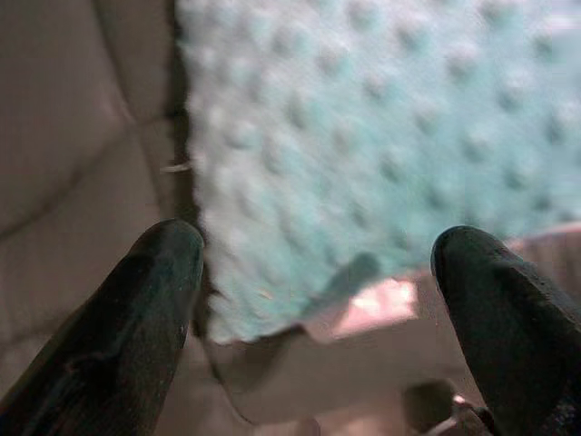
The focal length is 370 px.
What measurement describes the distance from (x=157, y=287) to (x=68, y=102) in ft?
0.918

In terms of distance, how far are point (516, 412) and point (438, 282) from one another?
37 millimetres

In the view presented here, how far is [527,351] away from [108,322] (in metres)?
0.074

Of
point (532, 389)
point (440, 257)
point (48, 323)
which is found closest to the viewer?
point (532, 389)

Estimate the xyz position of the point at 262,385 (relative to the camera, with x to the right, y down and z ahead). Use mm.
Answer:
(-21, 113, 243)

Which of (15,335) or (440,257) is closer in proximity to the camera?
(440,257)

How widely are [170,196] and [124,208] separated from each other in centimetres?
3.9

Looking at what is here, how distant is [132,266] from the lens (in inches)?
2.97

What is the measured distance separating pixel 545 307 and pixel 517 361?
0.012 meters

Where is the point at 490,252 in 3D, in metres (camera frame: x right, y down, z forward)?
(0.045, 0.008, 0.084)

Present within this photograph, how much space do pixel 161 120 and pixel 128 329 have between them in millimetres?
246

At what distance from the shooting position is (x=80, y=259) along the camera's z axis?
0.917 ft

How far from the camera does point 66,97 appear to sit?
0.935ft

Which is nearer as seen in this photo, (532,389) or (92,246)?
(532,389)

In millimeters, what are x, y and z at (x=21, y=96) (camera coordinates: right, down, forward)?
(-218, -96, 290)

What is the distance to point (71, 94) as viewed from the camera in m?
0.285

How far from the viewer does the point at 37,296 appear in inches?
11.11

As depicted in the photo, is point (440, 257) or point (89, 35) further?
point (89, 35)

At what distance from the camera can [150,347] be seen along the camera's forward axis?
0.068 m

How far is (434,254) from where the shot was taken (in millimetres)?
104

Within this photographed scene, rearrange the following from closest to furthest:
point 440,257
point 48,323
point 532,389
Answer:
point 532,389, point 440,257, point 48,323

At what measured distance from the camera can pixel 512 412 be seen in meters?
0.070

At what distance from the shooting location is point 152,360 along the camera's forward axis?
69 mm
